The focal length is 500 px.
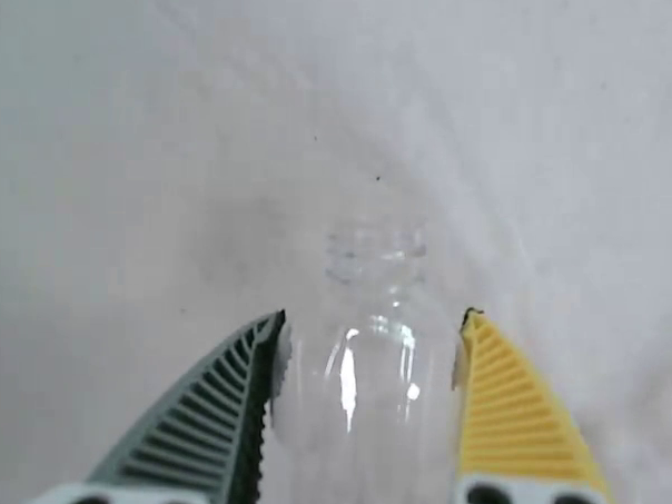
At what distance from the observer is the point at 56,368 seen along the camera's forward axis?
0.14 metres

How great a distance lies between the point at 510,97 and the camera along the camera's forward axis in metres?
0.13

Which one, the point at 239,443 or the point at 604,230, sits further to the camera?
the point at 604,230

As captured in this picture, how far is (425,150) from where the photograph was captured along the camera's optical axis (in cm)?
13.4

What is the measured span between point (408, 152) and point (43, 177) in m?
0.10

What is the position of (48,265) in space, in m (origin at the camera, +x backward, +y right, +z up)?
(-0.134, -0.076, -0.004)

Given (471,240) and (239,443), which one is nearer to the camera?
(239,443)

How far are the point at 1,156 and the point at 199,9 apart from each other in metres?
0.06

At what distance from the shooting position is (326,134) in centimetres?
13.3

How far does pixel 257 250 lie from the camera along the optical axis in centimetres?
13.5

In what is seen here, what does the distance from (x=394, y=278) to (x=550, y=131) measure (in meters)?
0.06

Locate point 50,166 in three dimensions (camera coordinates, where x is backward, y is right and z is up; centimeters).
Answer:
(-13.2, -7.4, 2.2)

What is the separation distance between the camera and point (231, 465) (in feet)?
0.28

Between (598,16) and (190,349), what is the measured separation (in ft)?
0.46

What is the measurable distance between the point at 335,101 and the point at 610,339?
0.10m

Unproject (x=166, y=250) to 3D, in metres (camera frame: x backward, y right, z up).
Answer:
(-0.135, -0.045, 0.000)

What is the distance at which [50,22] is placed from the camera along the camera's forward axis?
0.13 metres

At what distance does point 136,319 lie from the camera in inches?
5.37

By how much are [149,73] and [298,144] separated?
4.2 cm

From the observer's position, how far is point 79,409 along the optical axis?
0.454 ft
